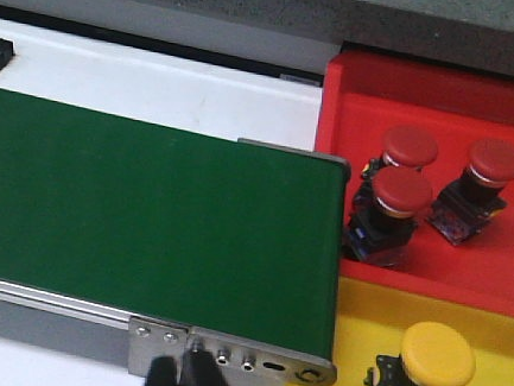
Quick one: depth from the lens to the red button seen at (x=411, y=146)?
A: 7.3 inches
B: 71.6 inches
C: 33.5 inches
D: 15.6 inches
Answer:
D
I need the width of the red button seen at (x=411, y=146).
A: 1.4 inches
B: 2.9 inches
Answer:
A
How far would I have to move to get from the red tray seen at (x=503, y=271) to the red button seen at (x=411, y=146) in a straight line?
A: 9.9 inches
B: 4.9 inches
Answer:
B
